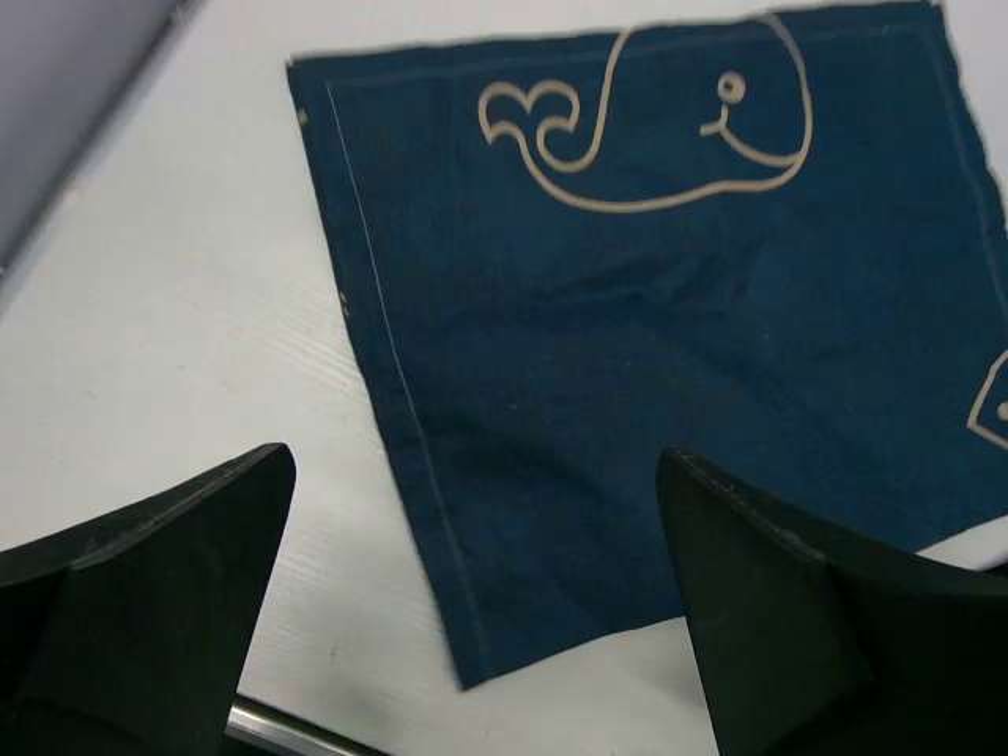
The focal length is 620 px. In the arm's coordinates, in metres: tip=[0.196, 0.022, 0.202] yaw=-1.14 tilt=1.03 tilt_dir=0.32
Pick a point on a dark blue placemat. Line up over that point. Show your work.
Dark blue placemat: at (744, 271)
Where the gripper would land: (421, 466)
Error right in the picture ≈ 0.193 m
Error up in the picture ≈ 0.119 m
Picture right, in the arm's axes = (cos(yaw), sin(yaw)) = (cos(-1.14), sin(-1.14)) = (0.418, -0.909)
Picture up, in the arm's axes = (-sin(yaw), cos(yaw)) = (0.909, 0.418)
Move = error right · picture right + error up · picture up = 0.193 · (0.418, -0.909) + 0.119 · (0.909, 0.418) = (0.189, -0.126) m
New position = tip + move = (0.196, 0.022) + (0.189, -0.126) = (0.385, -0.104) m
Distance to move = √(0.189² + (-0.126)²) = 0.227 m
Lined up before the move (within 0.02 m)? 0.227 ≥ 0.02, so no
